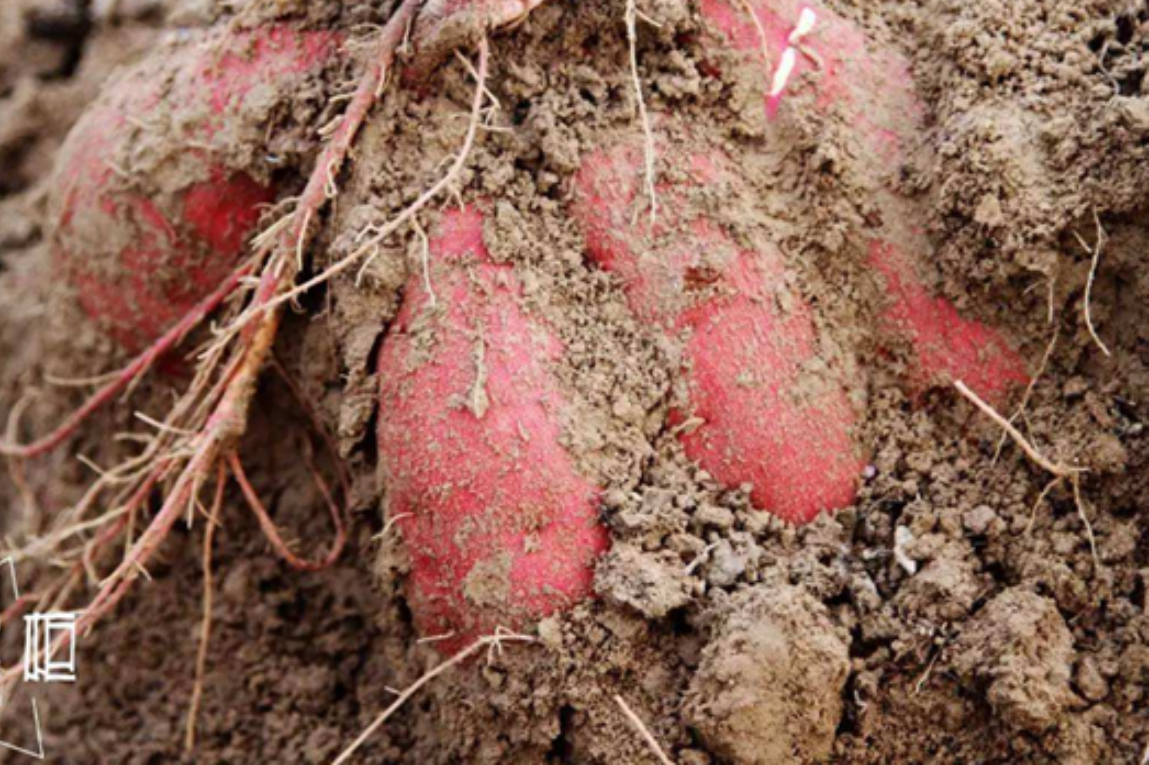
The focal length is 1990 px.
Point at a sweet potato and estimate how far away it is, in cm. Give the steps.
Pixel: (480, 449)
Endpoints: (449, 212), (506, 625)
Span in the image = √((506 − 449)² + (625 − 212)²) = 417 px
Real span ≈ 12.3 cm
Distance from the camera = focal length × real span ÷ span in the image = 1990 × 12.3 ÷ 417 = 58.7 cm
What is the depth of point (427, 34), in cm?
59.6
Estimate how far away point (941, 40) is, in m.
0.62
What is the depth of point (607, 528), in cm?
58.1
